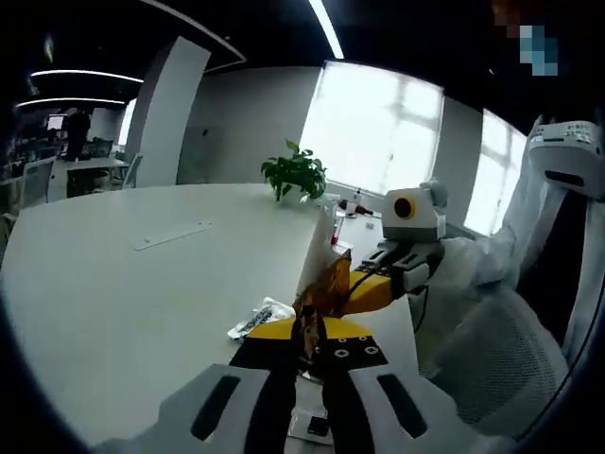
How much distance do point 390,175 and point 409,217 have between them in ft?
7.874

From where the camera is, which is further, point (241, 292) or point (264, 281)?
point (264, 281)

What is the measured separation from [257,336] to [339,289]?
0.078 m

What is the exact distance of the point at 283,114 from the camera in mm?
2524

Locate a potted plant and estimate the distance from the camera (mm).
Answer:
[296, 173], 1023 mm

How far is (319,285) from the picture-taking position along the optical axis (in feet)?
0.432

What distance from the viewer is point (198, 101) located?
2832 mm

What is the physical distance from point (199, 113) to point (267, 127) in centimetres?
153.9

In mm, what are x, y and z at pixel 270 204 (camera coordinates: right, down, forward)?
(-190, -117, 1045)

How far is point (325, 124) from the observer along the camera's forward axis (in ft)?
7.962

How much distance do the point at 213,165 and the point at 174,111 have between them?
3.824 ft

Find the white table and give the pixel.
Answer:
[123, 303]

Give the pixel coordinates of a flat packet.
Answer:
(261,320)

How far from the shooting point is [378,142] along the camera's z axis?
7.509 ft

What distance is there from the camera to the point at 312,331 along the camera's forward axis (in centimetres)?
11.9

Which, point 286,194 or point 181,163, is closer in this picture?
point 286,194

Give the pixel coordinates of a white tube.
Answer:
[317,249]

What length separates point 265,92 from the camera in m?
2.527

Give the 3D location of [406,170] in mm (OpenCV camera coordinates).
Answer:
(1271, -712, 2247)

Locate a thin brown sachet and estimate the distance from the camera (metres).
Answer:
[324,284], 0.132 metres

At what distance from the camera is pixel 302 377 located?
0.191 meters

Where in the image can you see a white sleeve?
[492, 274]

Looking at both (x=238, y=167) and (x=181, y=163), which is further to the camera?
(x=181, y=163)
